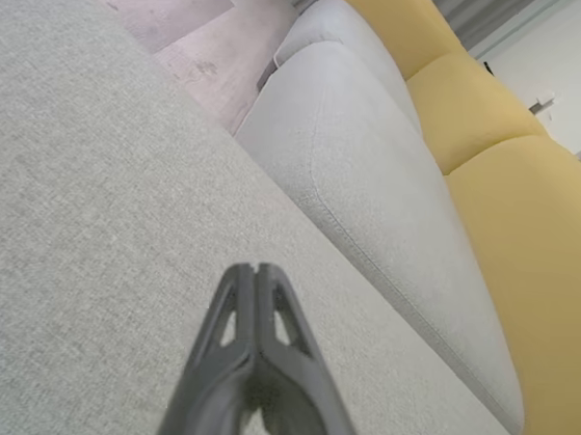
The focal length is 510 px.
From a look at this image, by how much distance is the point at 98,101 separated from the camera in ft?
0.857

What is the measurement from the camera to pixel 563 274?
1046 mm

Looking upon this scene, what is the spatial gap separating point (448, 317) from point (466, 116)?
4.492 feet

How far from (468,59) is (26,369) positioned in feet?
8.655

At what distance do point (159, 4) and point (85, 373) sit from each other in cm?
156.5

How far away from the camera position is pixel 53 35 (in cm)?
26.7

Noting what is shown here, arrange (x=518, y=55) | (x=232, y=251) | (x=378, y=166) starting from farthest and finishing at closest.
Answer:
(x=518, y=55) > (x=378, y=166) > (x=232, y=251)

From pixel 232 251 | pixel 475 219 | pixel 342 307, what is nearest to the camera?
pixel 232 251

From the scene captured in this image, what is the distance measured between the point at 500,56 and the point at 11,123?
3.290 metres

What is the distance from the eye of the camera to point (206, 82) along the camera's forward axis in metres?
1.455

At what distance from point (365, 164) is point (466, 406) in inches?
16.14

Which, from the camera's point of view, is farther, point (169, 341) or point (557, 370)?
point (557, 370)

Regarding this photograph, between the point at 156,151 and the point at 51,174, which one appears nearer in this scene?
the point at 51,174

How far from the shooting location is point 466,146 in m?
1.742

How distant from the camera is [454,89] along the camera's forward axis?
2.178 meters

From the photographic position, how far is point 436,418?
0.364m

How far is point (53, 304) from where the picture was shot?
0.166 m

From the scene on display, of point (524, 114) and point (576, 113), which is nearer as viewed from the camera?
point (524, 114)

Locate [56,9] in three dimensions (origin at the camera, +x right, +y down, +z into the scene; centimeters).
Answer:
(-13.7, -12.2, 29.1)

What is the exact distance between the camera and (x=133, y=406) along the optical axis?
169mm

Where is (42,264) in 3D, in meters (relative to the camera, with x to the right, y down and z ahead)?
(-0.087, 0.016, 0.172)

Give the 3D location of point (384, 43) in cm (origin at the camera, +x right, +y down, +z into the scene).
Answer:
(47.7, -90.1, 270.4)

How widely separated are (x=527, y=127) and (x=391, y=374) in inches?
61.38
